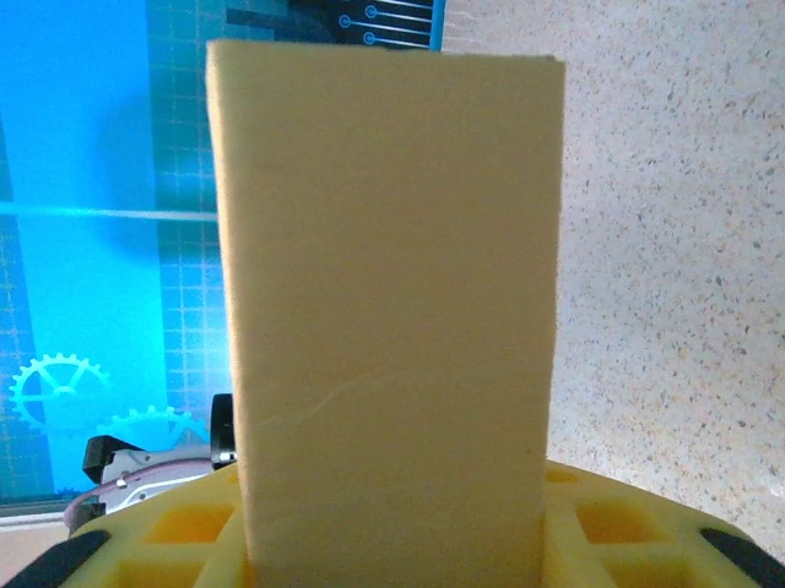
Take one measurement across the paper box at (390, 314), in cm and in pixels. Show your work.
True span ≈ 4.0 cm
Edges: (228, 314), (555, 314)
Span in the image = 555 − 228 = 327 px
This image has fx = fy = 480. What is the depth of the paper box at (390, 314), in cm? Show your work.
Depth = focal length × true span ÷ span in the image = 480 × 4.0 ÷ 327 = 5.9 cm
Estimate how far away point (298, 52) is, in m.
0.051
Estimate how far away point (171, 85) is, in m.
0.696
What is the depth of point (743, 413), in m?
0.241
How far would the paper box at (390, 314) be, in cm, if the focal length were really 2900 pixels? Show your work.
Depth = focal length × true span ÷ span in the image = 2900 × 4.0 ÷ 327 = 35.5 cm
